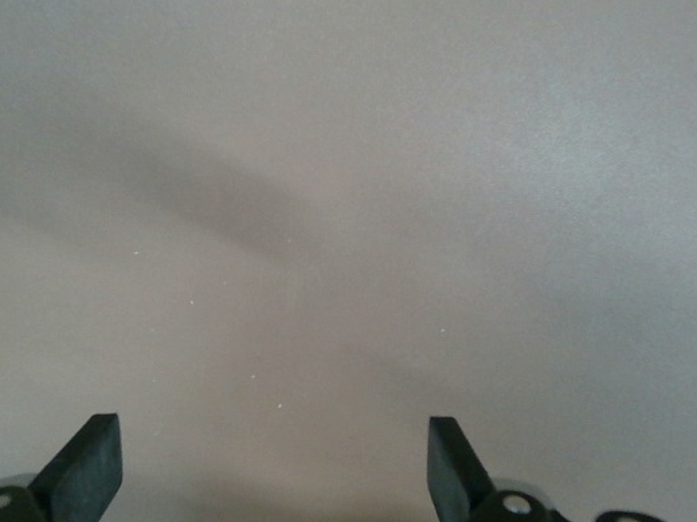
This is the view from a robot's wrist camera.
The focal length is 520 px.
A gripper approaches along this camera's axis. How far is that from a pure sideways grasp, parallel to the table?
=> 70 degrees
